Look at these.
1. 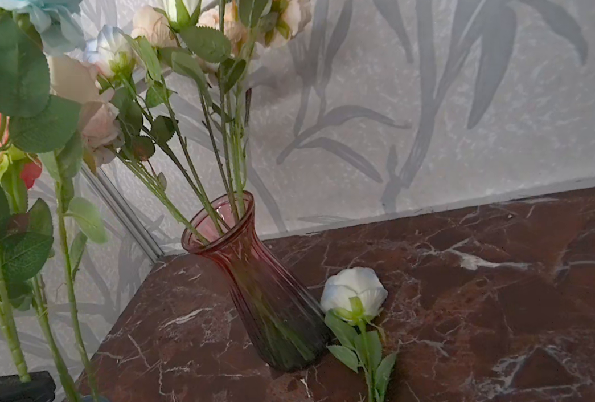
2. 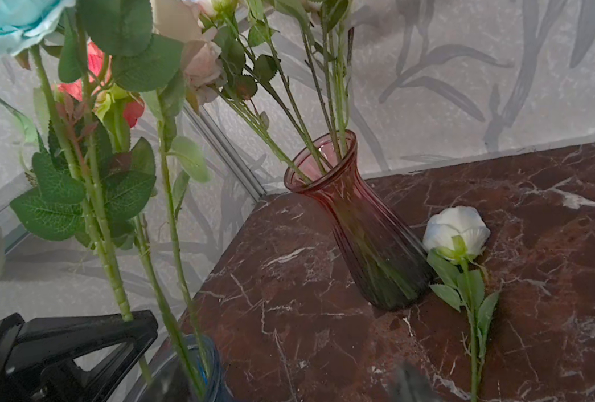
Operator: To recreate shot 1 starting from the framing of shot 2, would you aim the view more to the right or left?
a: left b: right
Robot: b
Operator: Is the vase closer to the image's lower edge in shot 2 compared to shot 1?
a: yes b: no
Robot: b
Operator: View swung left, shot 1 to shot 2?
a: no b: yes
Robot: b
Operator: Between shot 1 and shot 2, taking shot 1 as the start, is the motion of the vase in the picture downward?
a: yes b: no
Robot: b
